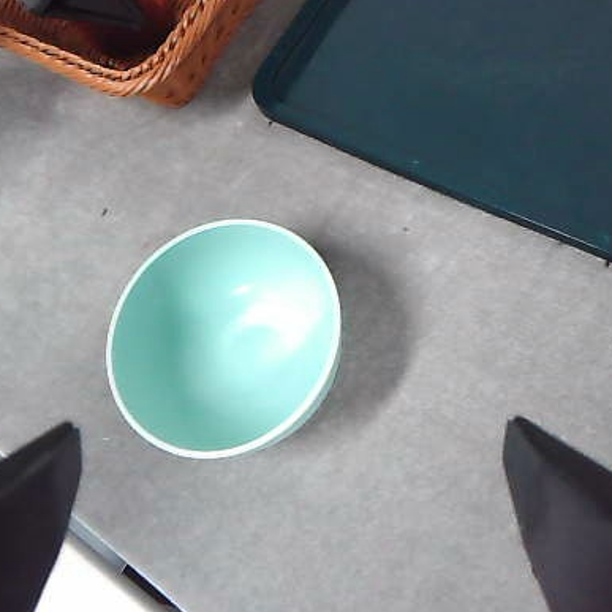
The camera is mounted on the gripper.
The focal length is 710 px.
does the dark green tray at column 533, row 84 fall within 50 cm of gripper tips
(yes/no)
yes
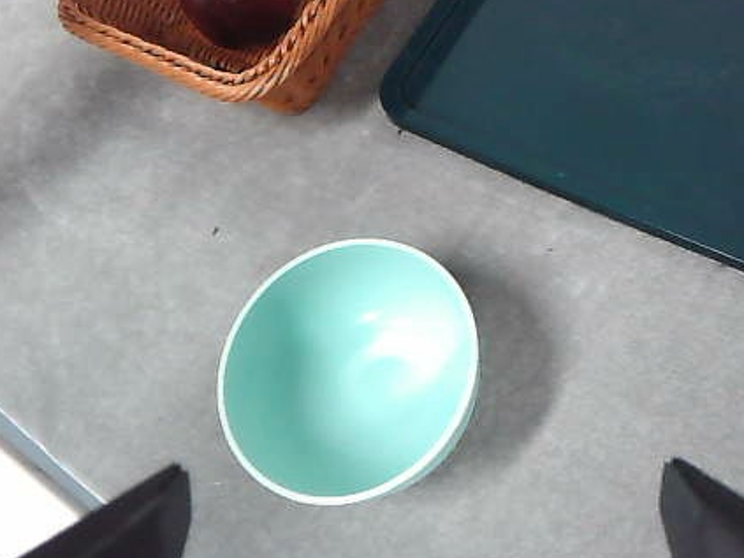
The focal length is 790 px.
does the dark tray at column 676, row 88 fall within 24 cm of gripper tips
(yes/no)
no
